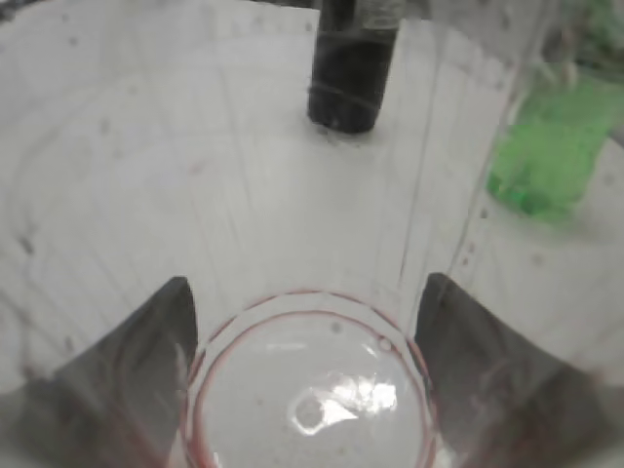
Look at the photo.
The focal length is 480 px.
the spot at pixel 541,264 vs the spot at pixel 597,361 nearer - The spot at pixel 597,361
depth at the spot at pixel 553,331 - 232 millimetres
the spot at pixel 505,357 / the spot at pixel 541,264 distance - 212 millimetres
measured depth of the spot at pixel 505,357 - 82 millimetres
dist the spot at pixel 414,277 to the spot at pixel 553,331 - 69 millimetres
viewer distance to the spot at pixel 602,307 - 249 millimetres
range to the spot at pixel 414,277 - 241 millimetres
